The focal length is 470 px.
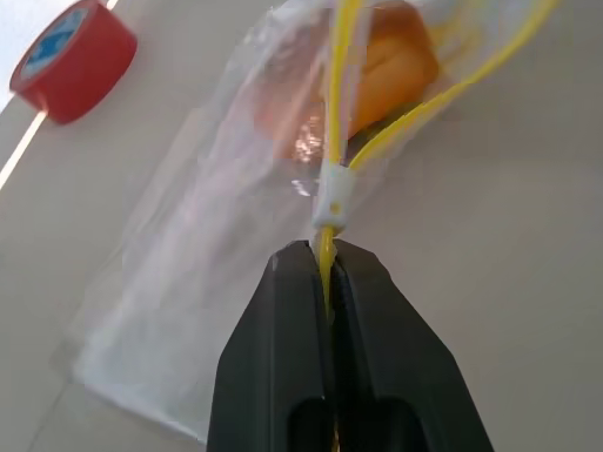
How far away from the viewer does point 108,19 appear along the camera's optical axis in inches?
15.69

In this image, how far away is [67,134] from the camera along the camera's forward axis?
15.52 inches

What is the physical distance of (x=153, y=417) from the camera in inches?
6.74

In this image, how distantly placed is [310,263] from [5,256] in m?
0.327

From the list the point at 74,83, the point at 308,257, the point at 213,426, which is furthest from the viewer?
the point at 74,83

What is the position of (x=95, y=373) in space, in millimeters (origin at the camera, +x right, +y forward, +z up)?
(-91, 201, -66)

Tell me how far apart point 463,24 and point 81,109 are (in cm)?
33.1

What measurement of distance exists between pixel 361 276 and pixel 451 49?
140mm

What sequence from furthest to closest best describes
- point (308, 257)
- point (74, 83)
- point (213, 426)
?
point (74, 83) > point (308, 257) > point (213, 426)

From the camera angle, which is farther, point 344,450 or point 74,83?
point 74,83

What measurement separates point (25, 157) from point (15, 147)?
46 millimetres

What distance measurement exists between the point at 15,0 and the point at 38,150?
424 millimetres

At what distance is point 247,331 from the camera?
2.74 inches

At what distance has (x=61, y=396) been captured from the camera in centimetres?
20.6

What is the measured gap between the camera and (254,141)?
21.3 centimetres

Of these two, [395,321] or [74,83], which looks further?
[74,83]

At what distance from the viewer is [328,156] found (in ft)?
0.345

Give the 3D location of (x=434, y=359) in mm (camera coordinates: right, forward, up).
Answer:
(18, 65, -18)

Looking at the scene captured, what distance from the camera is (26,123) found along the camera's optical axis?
475 mm

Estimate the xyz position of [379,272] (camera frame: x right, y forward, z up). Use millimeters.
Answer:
(13, 80, -8)

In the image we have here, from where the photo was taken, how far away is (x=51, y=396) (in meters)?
0.210

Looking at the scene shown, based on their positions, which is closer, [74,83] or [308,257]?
[308,257]
